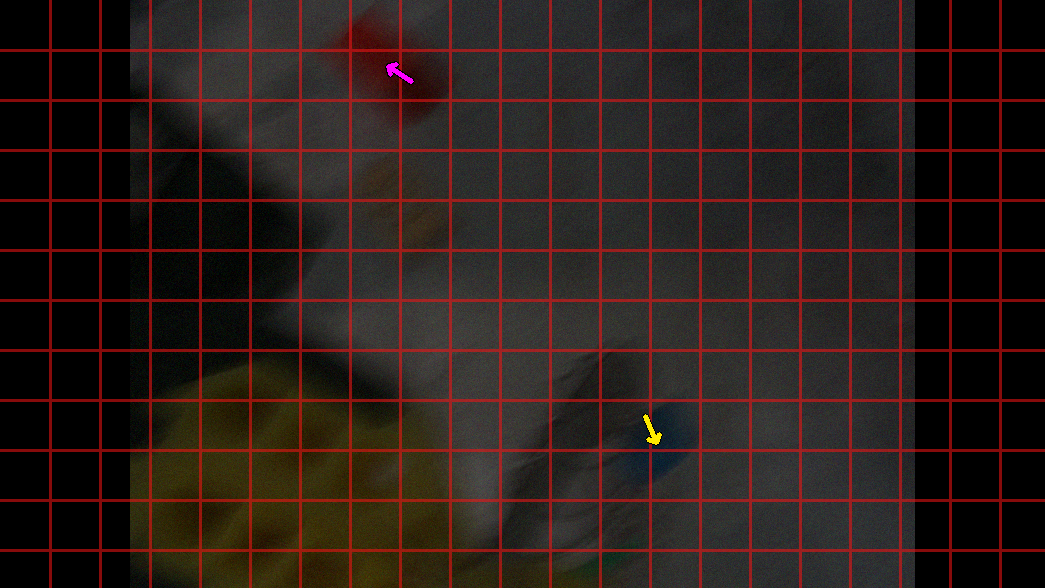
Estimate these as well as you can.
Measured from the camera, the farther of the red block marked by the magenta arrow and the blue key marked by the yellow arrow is the red block.
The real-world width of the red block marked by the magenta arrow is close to 3.1 cm.
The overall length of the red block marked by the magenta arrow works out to 6.4 cm.
